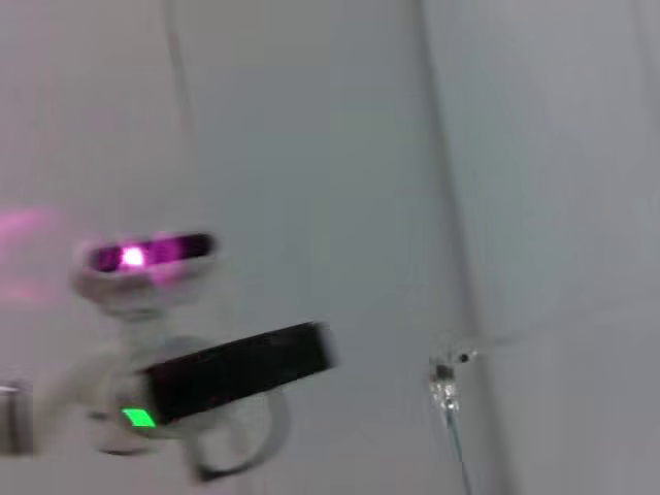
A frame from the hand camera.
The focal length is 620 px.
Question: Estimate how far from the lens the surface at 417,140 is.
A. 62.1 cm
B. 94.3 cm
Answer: B. 94.3 cm

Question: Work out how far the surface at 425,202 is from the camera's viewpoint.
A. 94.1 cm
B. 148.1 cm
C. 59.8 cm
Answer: A. 94.1 cm

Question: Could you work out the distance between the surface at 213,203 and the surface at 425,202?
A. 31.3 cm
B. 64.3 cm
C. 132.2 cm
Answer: A. 31.3 cm

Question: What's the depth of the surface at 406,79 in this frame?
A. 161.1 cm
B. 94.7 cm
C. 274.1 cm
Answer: B. 94.7 cm

